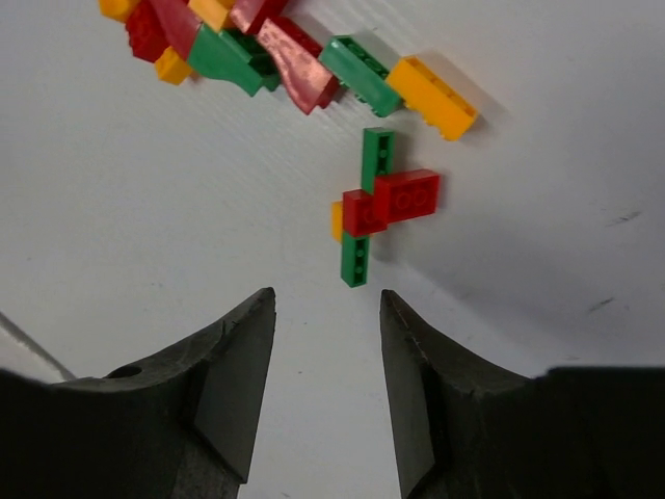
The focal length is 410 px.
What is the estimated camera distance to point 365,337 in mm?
214

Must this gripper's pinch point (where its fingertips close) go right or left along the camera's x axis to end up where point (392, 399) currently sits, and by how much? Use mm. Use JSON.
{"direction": "right", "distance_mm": 20}

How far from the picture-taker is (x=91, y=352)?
0.344 m

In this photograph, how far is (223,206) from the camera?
0.692 ft

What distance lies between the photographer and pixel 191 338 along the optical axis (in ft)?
0.313

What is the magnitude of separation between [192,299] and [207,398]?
19.1 centimetres

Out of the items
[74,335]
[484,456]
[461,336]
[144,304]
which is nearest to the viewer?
[484,456]

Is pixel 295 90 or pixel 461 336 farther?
pixel 461 336

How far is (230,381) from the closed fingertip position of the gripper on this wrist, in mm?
61

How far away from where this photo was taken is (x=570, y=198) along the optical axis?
145mm

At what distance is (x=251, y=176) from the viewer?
0.642ft

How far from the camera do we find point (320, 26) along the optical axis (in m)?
0.152

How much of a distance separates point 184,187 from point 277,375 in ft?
0.418

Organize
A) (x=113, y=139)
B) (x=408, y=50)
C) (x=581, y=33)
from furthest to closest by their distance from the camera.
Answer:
1. (x=113, y=139)
2. (x=408, y=50)
3. (x=581, y=33)

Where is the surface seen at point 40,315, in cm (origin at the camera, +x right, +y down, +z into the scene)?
(-26.1, 5.9, 35.0)

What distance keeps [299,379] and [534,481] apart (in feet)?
0.736

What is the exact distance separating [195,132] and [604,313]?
0.642ft

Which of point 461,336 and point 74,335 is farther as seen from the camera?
point 74,335

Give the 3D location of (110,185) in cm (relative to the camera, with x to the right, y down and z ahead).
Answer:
(-13.5, -3.6, 23.8)

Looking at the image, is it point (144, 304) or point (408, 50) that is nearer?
point (408, 50)

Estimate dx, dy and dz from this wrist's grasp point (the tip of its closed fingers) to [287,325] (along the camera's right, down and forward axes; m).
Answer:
(-0.025, 0.027, 0.084)

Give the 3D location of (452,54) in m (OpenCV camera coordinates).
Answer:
(0.038, -0.066, 0.139)

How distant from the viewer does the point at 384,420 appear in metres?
0.237

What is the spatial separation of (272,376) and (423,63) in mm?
202

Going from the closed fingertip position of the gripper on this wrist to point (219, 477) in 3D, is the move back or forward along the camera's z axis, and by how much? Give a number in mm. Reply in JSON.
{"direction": "back", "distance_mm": 62}

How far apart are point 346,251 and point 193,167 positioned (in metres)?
0.096

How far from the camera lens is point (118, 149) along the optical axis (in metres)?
0.222
